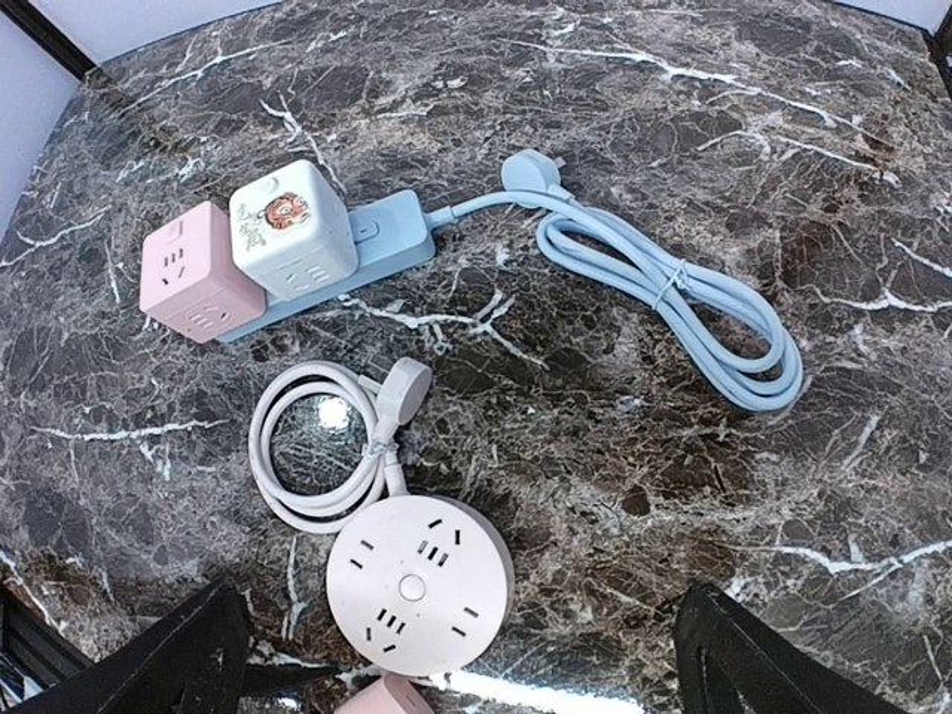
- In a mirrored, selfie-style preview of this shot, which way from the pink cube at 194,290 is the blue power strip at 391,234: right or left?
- Left
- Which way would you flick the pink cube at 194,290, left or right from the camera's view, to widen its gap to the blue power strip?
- Left
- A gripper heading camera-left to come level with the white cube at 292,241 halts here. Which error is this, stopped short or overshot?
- Stopped short
